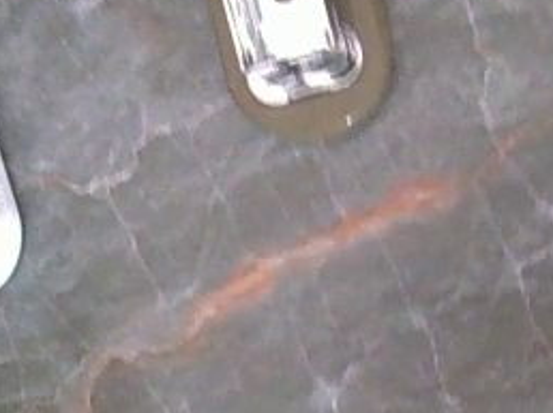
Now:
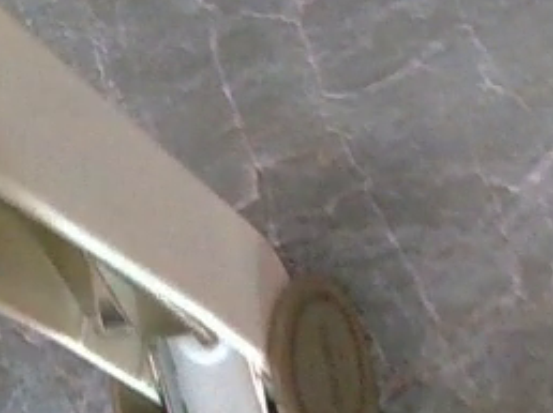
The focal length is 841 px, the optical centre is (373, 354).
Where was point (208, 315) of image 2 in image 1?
out of view
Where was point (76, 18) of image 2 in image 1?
out of view
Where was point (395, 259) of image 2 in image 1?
out of view
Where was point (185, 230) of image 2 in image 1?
out of view
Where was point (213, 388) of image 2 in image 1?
out of view
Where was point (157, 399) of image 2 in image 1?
out of view
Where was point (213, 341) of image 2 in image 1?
out of view
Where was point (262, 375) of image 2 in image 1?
out of view
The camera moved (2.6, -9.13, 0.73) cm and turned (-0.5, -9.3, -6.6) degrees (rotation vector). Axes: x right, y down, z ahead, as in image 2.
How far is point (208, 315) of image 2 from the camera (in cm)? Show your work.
Match in image 1: out of view, so can't triangulate
Estimated depth ≈ 9.1 cm
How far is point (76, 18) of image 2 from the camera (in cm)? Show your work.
Match in image 1: out of view, so can't triangulate
Estimated depth ≈ 13.4 cm
